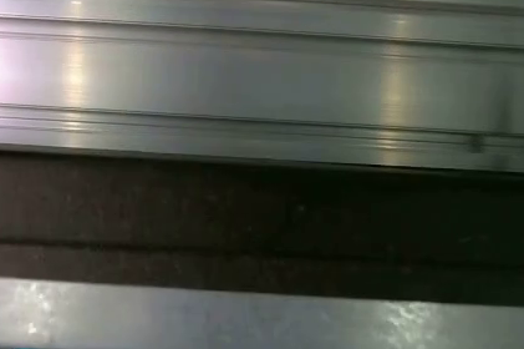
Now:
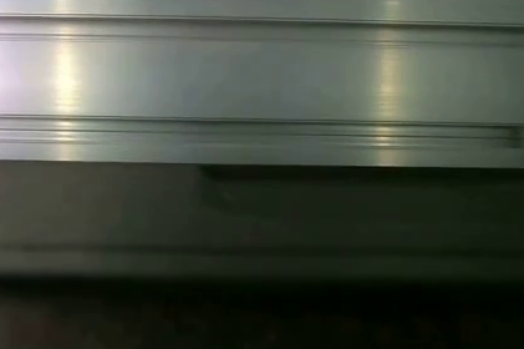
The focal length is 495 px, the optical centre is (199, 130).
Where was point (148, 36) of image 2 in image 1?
[180, 45]
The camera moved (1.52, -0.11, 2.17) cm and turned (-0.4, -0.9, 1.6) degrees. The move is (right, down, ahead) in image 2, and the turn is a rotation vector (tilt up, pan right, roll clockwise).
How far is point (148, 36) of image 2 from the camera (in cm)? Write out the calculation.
Match in image 1: (180, 45)
Lens distortion: small
Without the rotation = (180, 45) rotated by (0.4, 0.9, -1.6) degrees = (185, 42)
Disparity in x = 185 - 148 = 37 px
Pixels from centre = 185 - 199 = -14 px
Depth = (focal length * move right - pixels from centre * move ahead) / disparity = (495 * 1.52 - (-14) * 2.17) / 37 = (752.4 - (-30.38)) / 37 = 782.78 / 37 = 21.2 cm
